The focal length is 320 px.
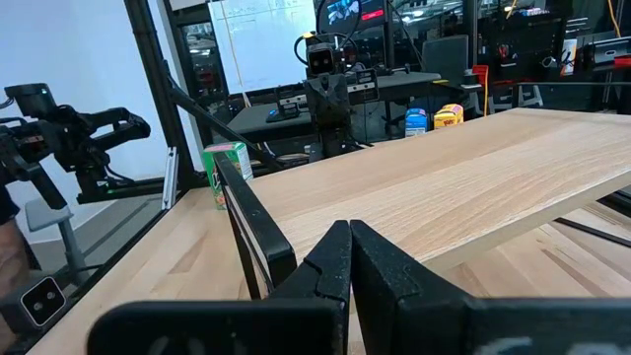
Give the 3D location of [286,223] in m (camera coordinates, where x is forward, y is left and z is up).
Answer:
(0.216, 0.023, -0.031)

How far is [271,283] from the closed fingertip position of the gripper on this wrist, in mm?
41

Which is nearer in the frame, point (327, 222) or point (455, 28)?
point (327, 222)

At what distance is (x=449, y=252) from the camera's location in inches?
6.52

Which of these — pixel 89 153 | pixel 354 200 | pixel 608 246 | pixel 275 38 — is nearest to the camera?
pixel 354 200

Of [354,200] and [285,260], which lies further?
[354,200]

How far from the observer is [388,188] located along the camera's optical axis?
247 millimetres

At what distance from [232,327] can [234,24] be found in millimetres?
3496

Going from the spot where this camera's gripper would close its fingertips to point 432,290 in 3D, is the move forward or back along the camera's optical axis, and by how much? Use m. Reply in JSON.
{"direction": "back", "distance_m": 0.048}

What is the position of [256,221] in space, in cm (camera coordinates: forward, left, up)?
(14.9, 3.0, -2.0)

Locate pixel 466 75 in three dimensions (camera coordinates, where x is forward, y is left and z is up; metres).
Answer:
(2.405, -1.099, 0.773)

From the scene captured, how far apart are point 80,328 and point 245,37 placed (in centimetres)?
318.3

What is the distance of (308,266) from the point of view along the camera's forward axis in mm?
71

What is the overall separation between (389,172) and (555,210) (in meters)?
0.123

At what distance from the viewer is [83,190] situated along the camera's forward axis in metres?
0.782

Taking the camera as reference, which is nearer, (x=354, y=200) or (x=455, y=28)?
(x=354, y=200)

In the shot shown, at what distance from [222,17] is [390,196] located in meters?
3.394

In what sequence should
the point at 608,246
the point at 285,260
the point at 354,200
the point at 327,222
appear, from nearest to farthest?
1. the point at 285,260
2. the point at 327,222
3. the point at 354,200
4. the point at 608,246

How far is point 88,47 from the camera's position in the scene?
7.203ft

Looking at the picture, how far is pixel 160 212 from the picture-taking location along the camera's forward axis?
664 millimetres

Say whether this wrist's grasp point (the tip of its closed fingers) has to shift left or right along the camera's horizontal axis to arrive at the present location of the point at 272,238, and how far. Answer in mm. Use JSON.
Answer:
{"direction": "left", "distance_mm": 31}

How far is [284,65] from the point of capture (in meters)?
3.170

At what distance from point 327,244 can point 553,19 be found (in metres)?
2.688

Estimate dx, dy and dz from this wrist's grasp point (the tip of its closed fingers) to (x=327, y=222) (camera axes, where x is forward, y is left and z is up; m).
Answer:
(0.102, 0.006, -0.011)

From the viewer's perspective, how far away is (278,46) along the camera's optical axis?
3.117 metres

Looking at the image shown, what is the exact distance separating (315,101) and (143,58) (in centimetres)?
41.7

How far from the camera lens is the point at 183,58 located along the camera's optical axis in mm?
3507
